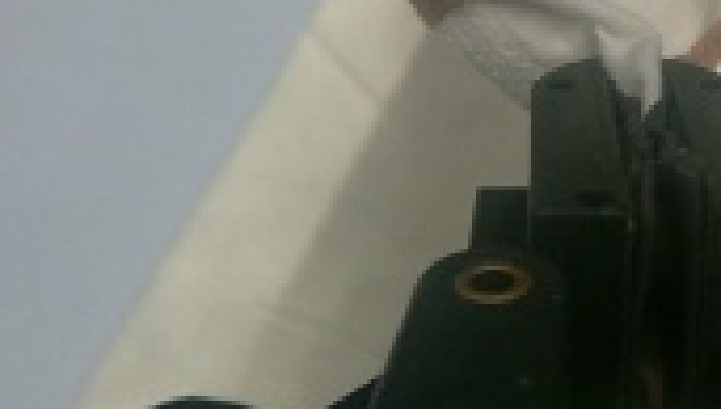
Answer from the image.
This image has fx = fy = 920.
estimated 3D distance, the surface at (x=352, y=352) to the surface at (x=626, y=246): 14 cm
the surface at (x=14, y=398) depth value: 23 cm
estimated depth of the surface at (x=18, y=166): 26 cm
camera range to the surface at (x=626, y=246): 8 cm
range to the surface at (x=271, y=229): 23 cm
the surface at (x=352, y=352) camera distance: 21 cm
